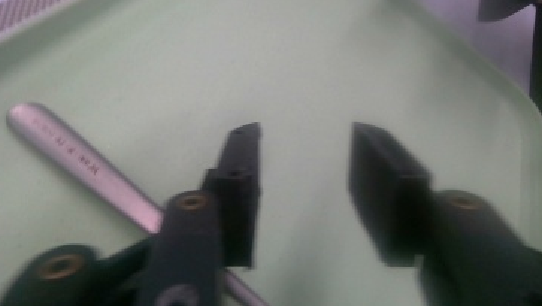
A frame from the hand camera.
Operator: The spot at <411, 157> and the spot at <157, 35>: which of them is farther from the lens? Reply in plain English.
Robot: The more distant is the spot at <157, 35>.
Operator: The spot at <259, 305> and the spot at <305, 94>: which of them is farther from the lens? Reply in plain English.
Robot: The more distant is the spot at <305, 94>.
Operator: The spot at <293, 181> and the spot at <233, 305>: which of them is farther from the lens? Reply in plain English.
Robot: The more distant is the spot at <293, 181>.
